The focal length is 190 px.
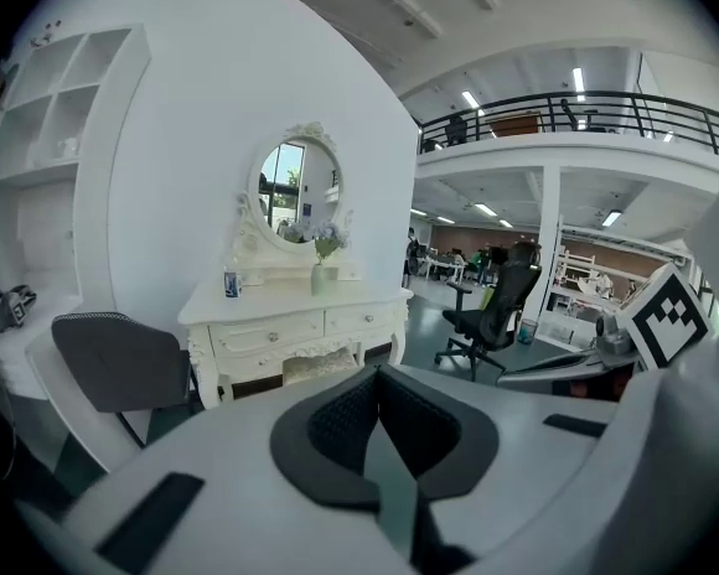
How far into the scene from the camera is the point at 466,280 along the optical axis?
17.426 ft

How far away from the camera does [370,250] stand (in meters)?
1.257

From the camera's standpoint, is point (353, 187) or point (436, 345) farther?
point (436, 345)

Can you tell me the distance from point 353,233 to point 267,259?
53.8 cm

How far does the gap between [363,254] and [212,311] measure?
36.29 inches

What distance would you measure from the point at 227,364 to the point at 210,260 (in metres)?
0.507

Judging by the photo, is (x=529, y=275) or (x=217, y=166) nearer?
(x=217, y=166)

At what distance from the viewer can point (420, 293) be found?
3.861m

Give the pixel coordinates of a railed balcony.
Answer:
(594,112)

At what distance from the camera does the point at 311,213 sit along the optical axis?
0.982m

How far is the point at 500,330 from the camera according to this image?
1.179 meters

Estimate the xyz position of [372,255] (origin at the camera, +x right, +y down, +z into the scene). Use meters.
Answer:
(0.090, -0.222, 1.283)

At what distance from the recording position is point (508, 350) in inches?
71.66

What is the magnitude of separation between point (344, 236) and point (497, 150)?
3045 mm

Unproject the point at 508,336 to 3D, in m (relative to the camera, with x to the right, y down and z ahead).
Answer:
(1.175, 0.407, 1.205)

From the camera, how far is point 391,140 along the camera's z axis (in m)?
1.098

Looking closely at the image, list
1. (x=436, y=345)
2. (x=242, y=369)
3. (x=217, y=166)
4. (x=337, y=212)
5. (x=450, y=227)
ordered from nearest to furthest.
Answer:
(x=242, y=369) → (x=217, y=166) → (x=337, y=212) → (x=436, y=345) → (x=450, y=227)

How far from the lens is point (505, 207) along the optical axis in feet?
13.081
